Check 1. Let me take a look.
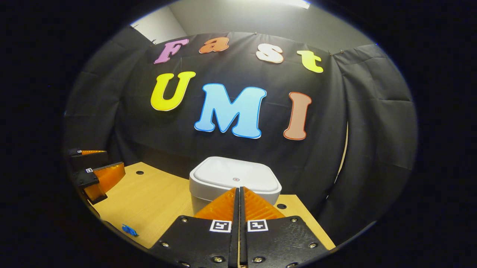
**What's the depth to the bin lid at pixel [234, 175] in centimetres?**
25.6

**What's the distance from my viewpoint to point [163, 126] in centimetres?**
59.9

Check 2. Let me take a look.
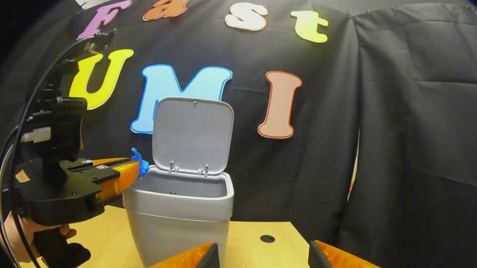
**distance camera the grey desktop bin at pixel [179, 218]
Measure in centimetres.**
27.7

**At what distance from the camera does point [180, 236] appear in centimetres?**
27.9

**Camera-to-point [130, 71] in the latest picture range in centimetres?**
63.4

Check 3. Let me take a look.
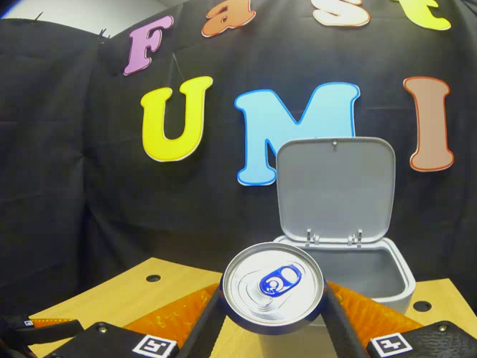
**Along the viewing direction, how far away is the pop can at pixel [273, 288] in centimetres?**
11.8

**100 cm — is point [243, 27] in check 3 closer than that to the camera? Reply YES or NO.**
YES

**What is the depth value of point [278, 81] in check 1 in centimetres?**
57.7

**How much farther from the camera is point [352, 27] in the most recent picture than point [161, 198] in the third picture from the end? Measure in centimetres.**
9.6

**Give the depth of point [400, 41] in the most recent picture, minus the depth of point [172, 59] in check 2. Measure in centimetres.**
-23.7

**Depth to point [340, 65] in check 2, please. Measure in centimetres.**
75.3

